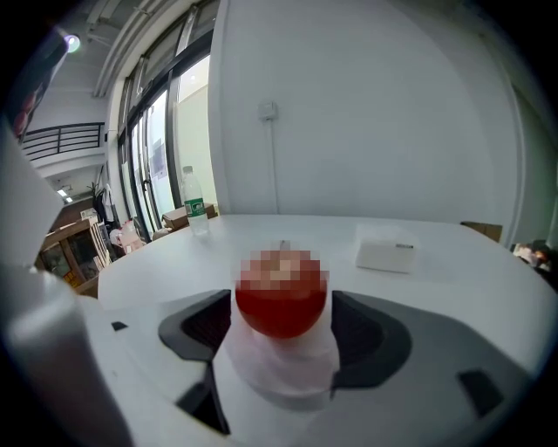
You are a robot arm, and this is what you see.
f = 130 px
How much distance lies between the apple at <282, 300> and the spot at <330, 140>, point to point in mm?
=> 627
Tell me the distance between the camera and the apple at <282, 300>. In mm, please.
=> 68
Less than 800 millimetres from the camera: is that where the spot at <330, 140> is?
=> Yes
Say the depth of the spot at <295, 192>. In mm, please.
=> 618
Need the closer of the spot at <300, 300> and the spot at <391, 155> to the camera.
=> spot at <300, 300>
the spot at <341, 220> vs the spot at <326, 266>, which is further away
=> spot at <341, 220>
